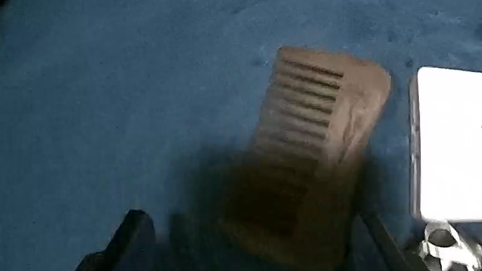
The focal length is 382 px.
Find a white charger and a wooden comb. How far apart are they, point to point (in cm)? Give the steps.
White charger: pixel (457, 142), depth ≈ 13.1 cm
Wooden comb: pixel (309, 161), depth ≈ 14.0 cm
Difference in the image plane ≈ 5.8 cm
Depth difference = 14.0 - 13.1 = 0.9 cm
Straight-line distance = √(difference in the image plane² + depth difference²) = √(5.8² + 0.9²) = 5.9 cm
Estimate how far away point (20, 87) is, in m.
0.165
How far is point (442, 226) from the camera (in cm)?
12.3
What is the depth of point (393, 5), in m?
0.165
